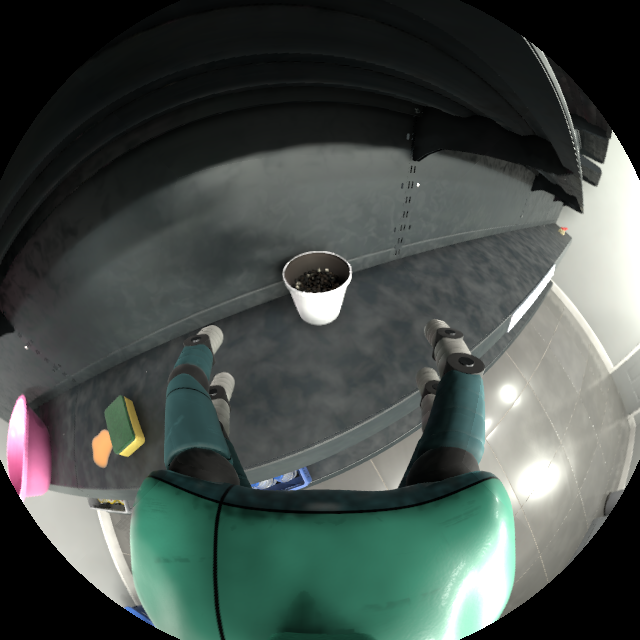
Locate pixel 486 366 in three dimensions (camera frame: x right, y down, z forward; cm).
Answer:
(94.0, 26.2, 90.7)

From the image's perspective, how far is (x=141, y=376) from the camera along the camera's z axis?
11.67 inches

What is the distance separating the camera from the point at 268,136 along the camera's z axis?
7.36 inches

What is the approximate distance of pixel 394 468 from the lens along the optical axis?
76.7cm

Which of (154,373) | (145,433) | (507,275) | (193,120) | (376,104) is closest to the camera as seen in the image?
(193,120)

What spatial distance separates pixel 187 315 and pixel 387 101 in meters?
0.48

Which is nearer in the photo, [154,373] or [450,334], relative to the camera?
[450,334]

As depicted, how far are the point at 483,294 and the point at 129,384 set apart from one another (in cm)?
80.0

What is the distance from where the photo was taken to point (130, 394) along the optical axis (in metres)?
0.27

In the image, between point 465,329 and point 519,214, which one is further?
point 519,214

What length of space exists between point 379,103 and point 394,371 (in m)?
0.41

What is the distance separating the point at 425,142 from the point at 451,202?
0.22m

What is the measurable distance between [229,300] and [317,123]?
0.32 m

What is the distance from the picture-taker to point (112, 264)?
0.636ft

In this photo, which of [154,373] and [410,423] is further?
[410,423]

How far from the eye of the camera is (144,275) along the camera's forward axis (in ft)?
0.78

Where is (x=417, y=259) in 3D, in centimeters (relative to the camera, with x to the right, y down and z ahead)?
(24.2, -15.0, 47.0)

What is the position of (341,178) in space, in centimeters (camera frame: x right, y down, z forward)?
(3.3, -21.8, 27.2)

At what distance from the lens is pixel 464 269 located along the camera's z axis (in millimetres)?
448

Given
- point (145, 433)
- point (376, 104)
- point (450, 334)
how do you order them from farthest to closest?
point (145, 433)
point (376, 104)
point (450, 334)

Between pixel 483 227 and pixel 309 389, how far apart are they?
0.77 meters

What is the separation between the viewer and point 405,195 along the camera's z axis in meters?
0.34

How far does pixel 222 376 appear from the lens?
13.4cm
